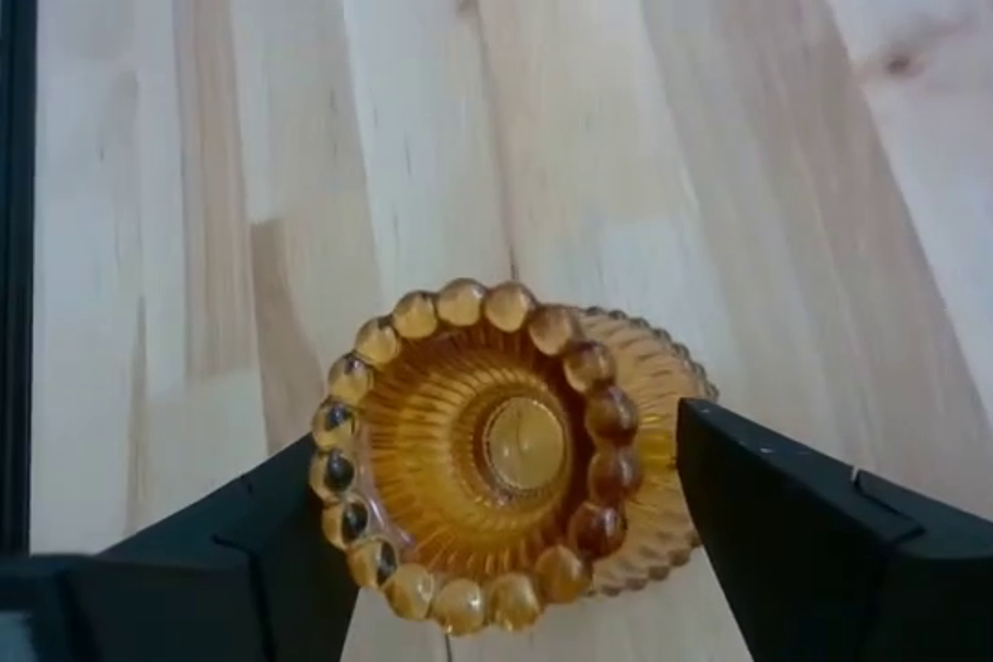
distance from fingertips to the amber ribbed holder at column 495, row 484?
I'd put it at 0.02 m.
